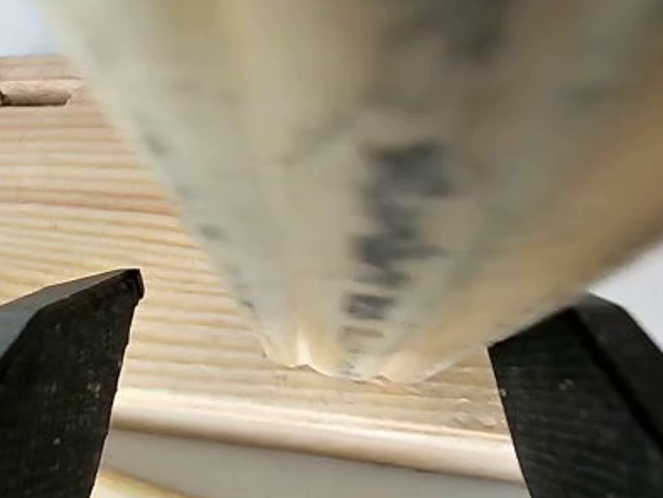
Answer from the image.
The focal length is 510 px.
> What distance separates the surface at 5,171 from the surface at 215,384?
11.0cm
> What's the camera depth reading for the surface at 32,335?
6.3cm
> What's the camera depth reading for the surface at 162,328?
12.8cm
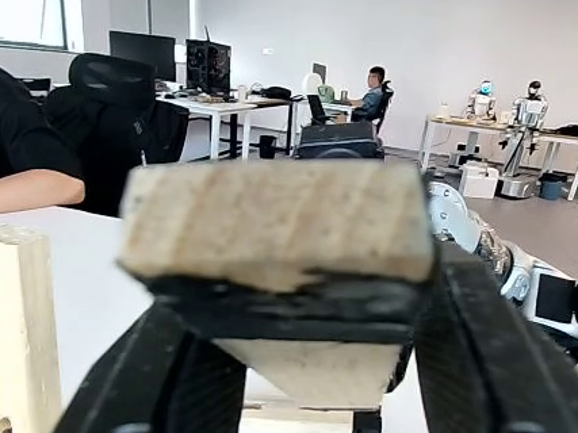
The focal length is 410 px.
> What distance separates the surface at 25,245 from the surface at 305,192?
18.0cm
> What's the camera depth reading for the surface at 48,407?
20.8cm
> What's the camera depth reading for the surface at 467,326?
6.1cm
